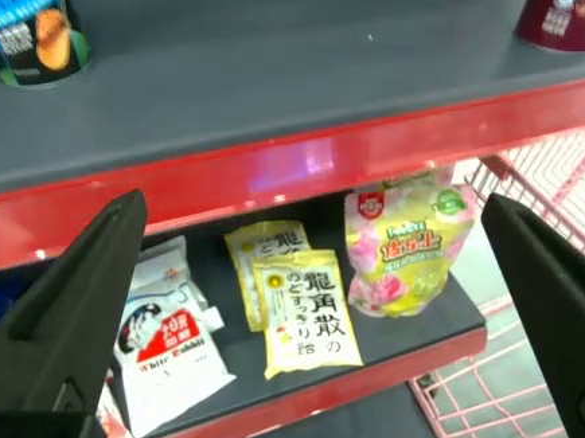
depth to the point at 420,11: 40.0 cm.
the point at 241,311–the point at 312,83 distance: 42.3 cm.
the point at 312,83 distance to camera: 30.3 cm.
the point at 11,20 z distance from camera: 27.0 cm.
